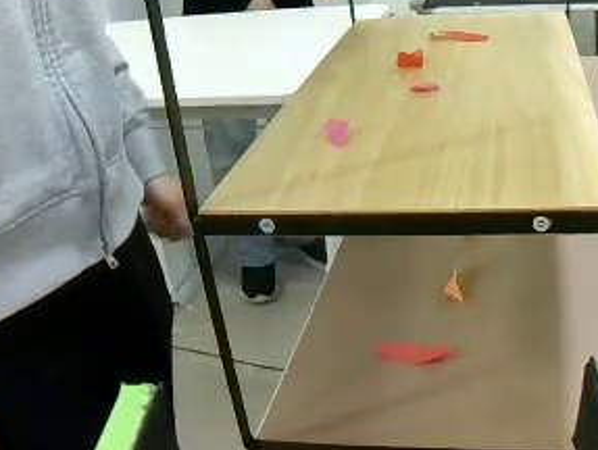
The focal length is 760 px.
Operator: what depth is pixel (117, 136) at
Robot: 673 millimeters
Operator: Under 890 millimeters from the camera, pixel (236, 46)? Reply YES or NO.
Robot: NO
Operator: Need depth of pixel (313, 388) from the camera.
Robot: 478 millimeters
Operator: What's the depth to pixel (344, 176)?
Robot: 375 millimeters
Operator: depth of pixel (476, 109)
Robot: 436 millimeters
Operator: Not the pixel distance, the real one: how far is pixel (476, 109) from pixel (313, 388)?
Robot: 202 millimeters
